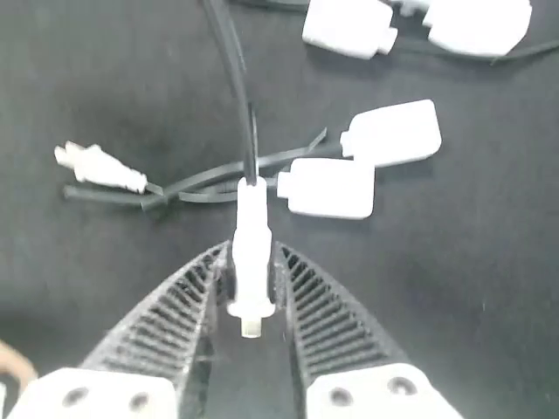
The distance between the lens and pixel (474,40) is twenty-five centimetres.
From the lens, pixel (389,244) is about twenty-five centimetres away.
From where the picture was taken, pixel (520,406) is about twenty-three centimetres away.
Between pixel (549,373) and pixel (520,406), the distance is three centimetres.
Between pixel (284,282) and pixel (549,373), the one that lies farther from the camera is pixel (549,373).
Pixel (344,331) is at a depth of nine centimetres.
